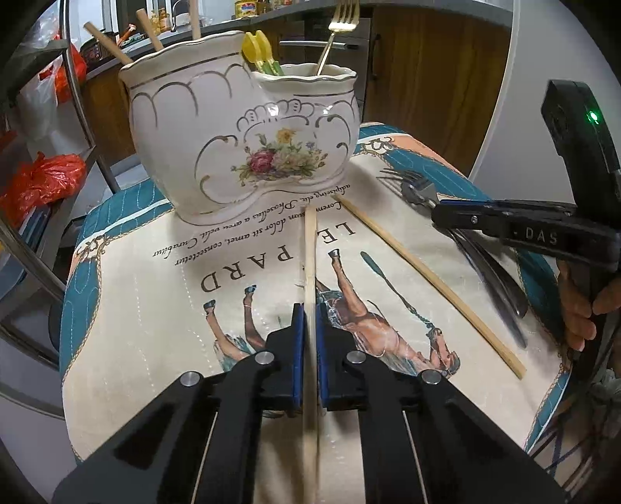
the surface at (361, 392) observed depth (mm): 66
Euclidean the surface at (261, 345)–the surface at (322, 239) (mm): 82
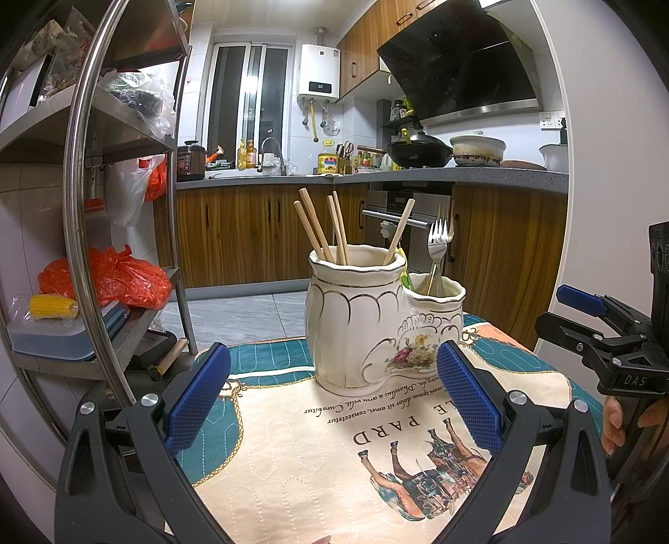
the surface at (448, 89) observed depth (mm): 1013
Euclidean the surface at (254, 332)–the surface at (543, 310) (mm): 1239
